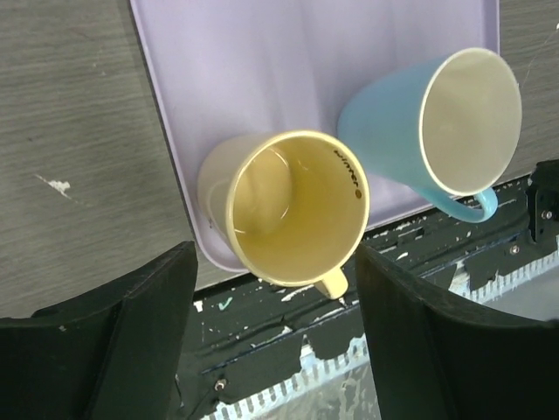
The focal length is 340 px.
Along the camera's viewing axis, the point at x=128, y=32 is 0.21 m out.
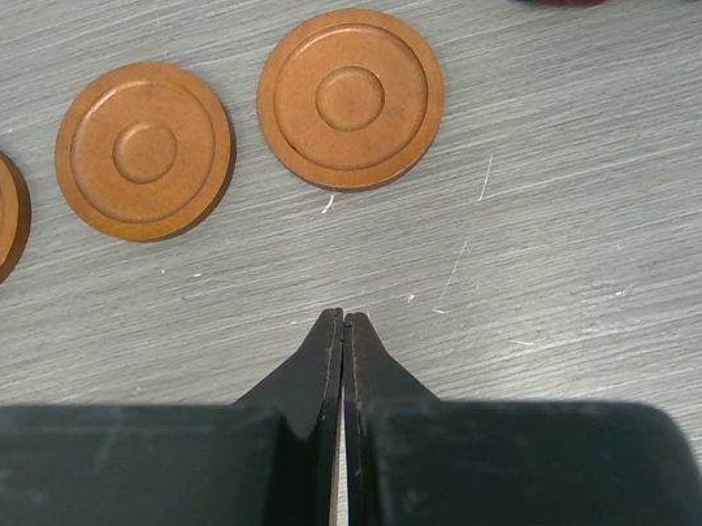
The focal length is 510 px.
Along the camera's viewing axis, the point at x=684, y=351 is 0.27 m out.
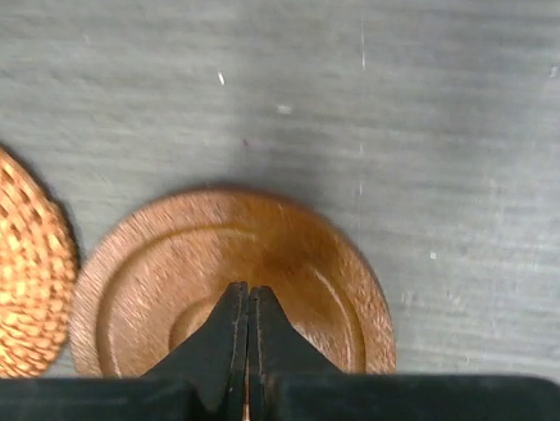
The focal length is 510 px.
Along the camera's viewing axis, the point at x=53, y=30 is 0.16 m out.
